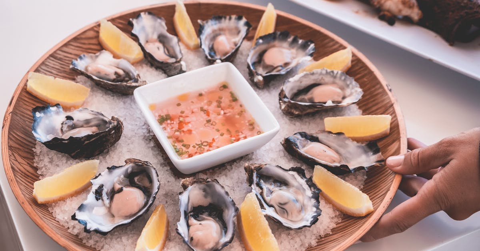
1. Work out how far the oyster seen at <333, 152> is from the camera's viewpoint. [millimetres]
Approximately 423 millimetres
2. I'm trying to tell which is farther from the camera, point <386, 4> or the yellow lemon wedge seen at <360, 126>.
Point <386, 4>
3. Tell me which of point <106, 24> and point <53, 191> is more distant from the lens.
Point <106, 24>
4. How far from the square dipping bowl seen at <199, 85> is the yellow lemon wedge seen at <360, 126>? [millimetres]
Approximately 140 millimetres
